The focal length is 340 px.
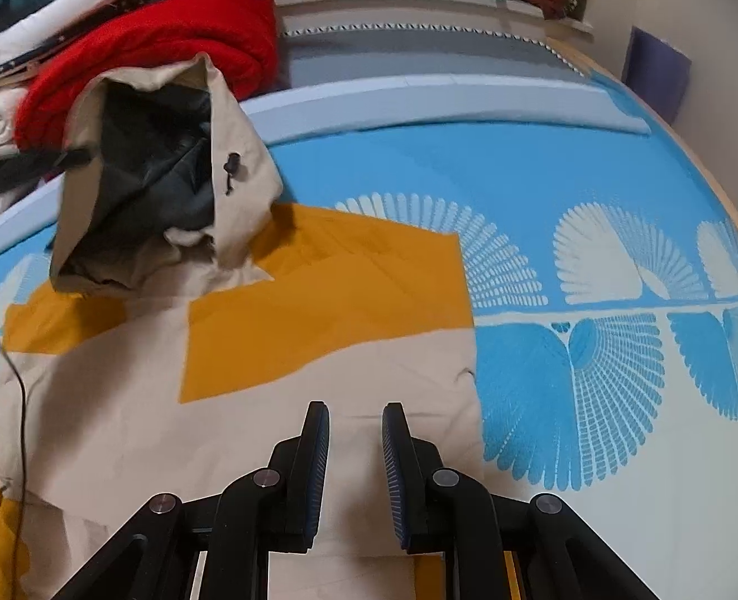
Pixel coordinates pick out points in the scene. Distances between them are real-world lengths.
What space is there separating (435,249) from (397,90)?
34.5 centimetres

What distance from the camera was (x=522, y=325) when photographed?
0.937ft

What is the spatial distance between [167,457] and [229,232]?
199 millimetres

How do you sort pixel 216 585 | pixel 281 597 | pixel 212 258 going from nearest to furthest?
pixel 216 585 → pixel 281 597 → pixel 212 258

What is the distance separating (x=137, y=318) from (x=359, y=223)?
0.24 metres

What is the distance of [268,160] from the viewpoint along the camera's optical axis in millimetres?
314

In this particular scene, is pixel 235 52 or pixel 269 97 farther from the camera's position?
pixel 269 97

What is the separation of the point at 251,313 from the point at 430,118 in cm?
38.6

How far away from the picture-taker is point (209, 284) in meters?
0.30

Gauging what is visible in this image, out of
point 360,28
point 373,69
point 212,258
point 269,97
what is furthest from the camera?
point 360,28

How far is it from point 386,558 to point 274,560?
0.08 metres

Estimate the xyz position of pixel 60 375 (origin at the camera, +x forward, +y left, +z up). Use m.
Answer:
(0.246, 0.322, -0.073)

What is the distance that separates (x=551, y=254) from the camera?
1.075ft

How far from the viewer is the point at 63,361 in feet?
0.83

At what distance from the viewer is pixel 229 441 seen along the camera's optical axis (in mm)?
232

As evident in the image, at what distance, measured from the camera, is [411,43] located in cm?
69.2

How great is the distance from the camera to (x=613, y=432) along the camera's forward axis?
0.751 ft

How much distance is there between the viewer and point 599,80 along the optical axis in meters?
0.59

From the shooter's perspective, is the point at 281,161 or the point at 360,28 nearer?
the point at 281,161

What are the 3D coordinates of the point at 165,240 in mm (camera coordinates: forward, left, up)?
(313, 212, 65)

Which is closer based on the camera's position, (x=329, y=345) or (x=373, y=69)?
(x=329, y=345)

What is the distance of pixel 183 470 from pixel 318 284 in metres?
0.19

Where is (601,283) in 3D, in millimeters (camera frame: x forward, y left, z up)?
(309, -249, 21)
